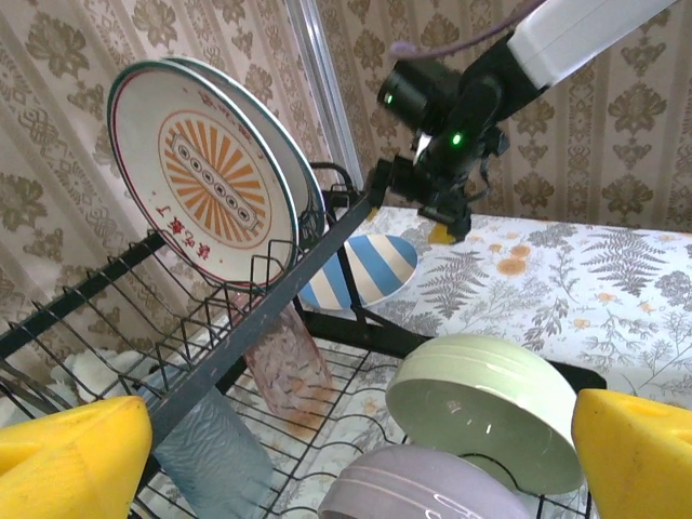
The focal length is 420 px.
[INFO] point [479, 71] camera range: 14 in.
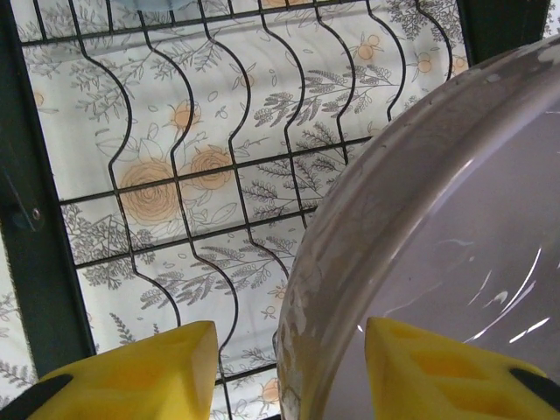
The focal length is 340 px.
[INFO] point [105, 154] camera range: 9 in.
